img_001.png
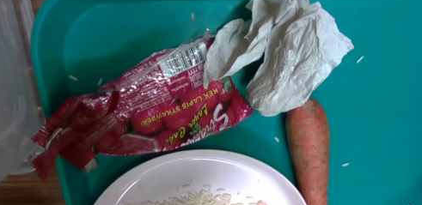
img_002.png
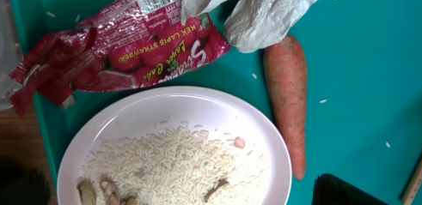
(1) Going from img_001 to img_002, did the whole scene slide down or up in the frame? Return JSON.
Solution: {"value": "up"}
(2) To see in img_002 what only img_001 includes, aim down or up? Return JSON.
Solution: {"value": "up"}
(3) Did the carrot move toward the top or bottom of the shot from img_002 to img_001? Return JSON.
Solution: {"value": "bottom"}
